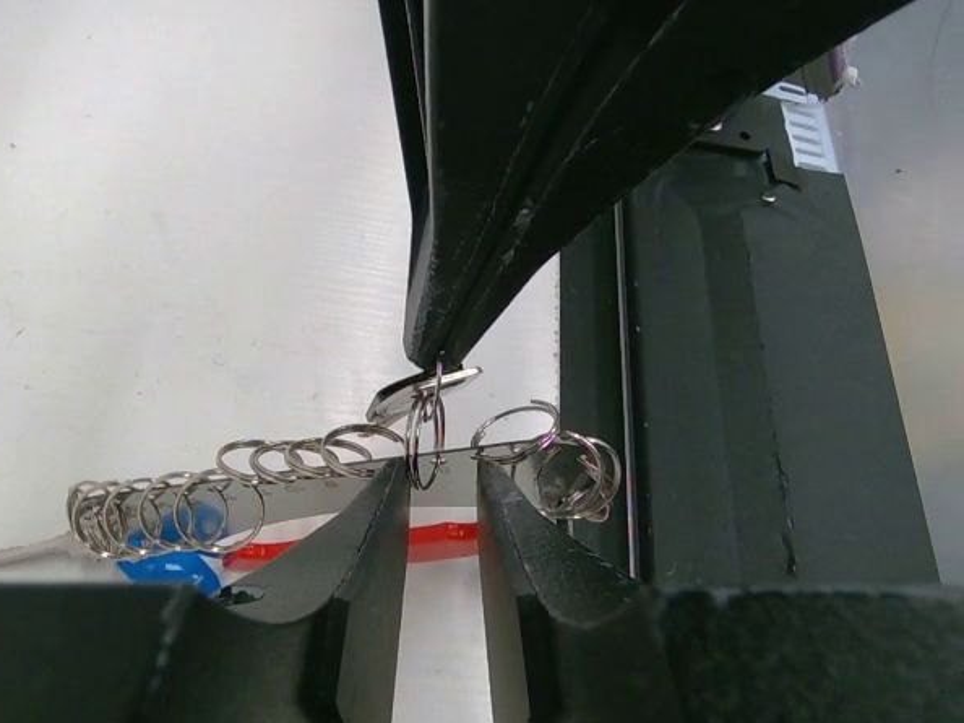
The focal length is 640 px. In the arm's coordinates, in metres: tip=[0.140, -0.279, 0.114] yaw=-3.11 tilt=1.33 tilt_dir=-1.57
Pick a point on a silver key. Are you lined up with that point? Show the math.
Silver key: pixel (64, 545)
Going straight down, the gripper lands at: (434, 488)
Gap right in the image ≈ -0.121 m
Gap up in the image ≈ 0.002 m
Image right, in the arm's axes = (cos(yaw), sin(yaw)) = (cos(-3.11), sin(-3.11)) = (-1.000, -0.032)
Image up, in the arm's axes = (-sin(yaw), cos(yaw)) = (0.032, -1.000)
Move = gap right × image right + gap up × image up = -0.121 × (-1.000, -0.032) + 0.002 × (0.032, -1.000) = (0.121, 0.002) m
Target = tip + move = (0.140, -0.279) + (0.121, 0.002) = (0.261, -0.277) m
Length of the move = √(0.121² + 0.002²) = 0.121 m
Lined up (within 0.02 m)? 0.121 ≥ 0.02, so no
